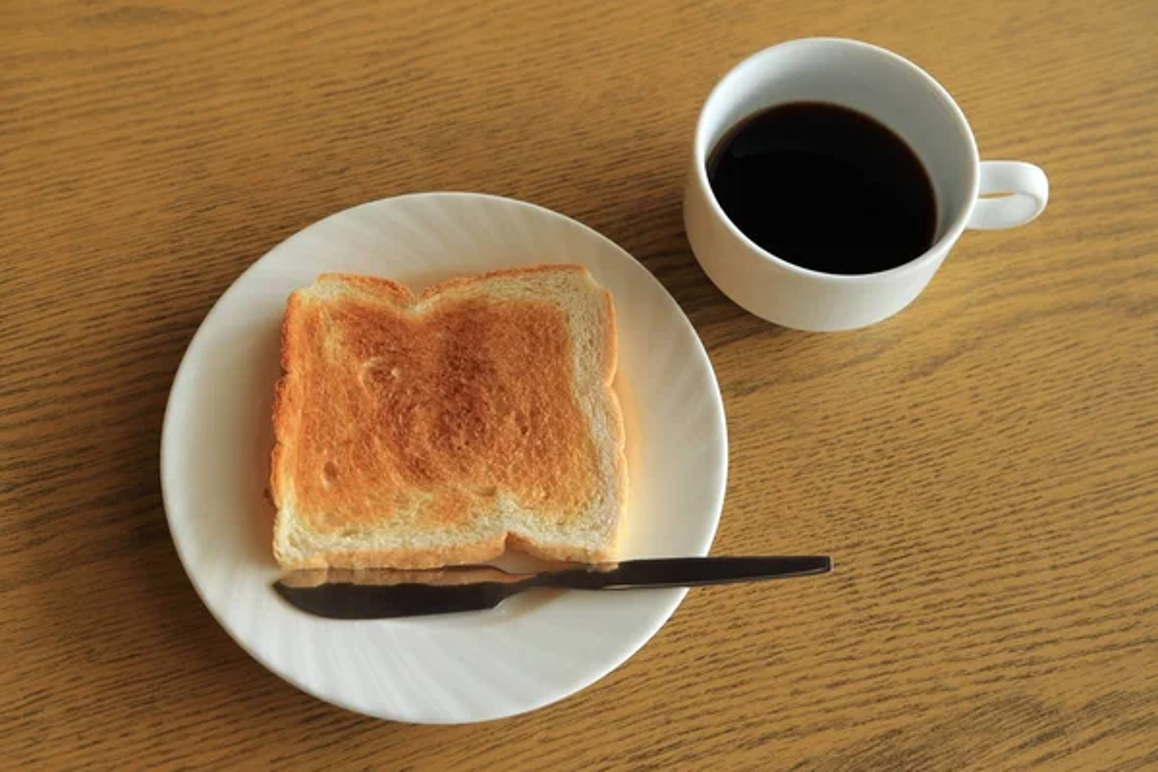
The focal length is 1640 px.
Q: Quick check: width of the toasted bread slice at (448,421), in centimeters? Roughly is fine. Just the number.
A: 12
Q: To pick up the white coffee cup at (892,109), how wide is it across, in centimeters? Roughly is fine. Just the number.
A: 10
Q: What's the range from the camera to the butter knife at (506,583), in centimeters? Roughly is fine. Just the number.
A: 54
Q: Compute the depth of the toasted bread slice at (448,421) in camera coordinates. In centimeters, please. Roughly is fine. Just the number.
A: 56
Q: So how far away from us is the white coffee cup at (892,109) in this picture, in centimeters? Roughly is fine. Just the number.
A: 58
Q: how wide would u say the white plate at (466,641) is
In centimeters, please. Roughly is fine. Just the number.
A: 19
